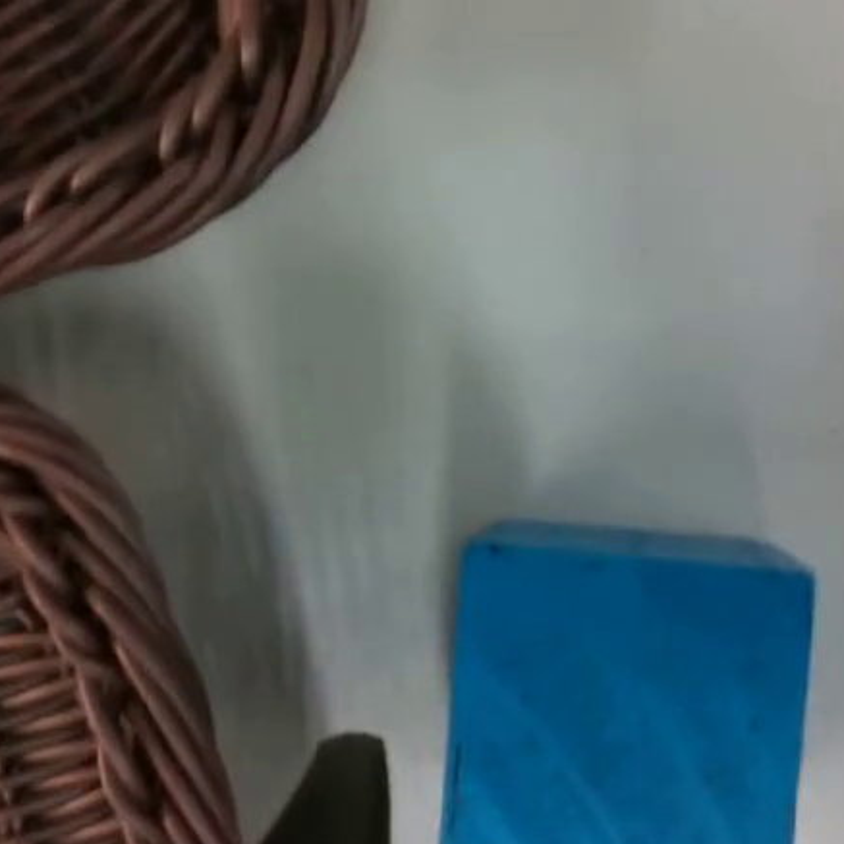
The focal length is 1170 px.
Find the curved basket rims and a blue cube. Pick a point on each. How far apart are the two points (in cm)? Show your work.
Curved basket rims: pixel (97, 640), depth: about 16.1 cm
Blue cube: pixel (630, 715), depth: about 16.6 cm
Difference across the image: about 7.4 cm
Depth difference = 16.6 - 16.1 = 0.5 cm
Straight-line distance = sqrt(difference across the image^2 + depth difference^2) = sqrt(7.4^2 + 0.5^2) = 7.4 cm
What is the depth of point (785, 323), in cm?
20.8
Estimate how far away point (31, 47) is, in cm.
21.2
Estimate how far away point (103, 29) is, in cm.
21.0
